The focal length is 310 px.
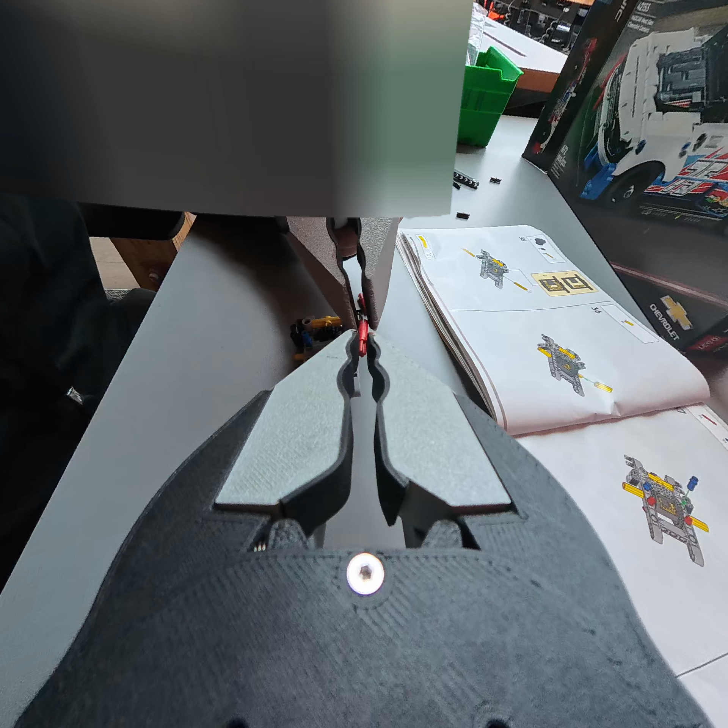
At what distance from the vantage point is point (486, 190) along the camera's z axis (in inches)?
17.75

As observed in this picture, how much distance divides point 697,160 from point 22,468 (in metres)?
0.59

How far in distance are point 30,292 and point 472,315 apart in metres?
0.33

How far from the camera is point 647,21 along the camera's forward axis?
1.129ft

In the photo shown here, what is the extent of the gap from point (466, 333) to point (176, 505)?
0.24m

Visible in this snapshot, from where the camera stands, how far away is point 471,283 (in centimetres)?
31.0

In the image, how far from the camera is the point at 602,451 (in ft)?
0.70

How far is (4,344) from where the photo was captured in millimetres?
189

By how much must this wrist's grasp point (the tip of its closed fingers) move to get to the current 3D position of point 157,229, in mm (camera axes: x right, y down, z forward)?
(-244, -145, 208)

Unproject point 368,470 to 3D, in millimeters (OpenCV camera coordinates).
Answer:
(3, 68, 195)

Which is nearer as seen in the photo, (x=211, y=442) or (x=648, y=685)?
(x=648, y=685)

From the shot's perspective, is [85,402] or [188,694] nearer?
[188,694]

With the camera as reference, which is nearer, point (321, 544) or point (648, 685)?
point (648, 685)

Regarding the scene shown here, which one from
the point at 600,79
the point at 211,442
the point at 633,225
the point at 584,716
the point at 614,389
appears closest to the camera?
the point at 584,716

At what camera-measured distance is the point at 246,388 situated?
222mm

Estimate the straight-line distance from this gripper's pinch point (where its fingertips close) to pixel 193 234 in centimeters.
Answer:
27.8

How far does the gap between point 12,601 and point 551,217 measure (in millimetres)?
593

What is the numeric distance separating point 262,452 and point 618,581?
0.07 m

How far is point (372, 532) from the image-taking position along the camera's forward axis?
17.5 centimetres

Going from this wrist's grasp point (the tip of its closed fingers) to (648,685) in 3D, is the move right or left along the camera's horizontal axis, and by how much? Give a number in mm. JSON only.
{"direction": "right", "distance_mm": 39}

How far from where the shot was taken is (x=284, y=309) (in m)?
0.27

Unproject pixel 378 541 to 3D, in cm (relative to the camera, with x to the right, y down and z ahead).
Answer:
(0.8, 10.0, 17.2)

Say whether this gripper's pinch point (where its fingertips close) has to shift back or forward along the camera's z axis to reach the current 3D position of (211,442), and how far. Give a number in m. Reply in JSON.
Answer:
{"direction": "back", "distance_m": 0.075}

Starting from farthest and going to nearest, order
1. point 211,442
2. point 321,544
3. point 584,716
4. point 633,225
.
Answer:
1. point 633,225
2. point 321,544
3. point 211,442
4. point 584,716

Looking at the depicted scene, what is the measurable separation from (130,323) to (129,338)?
52 millimetres

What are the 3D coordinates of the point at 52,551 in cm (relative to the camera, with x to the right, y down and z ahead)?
(-16.0, 9.6, 15.6)

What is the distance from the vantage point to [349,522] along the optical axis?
17.6 centimetres
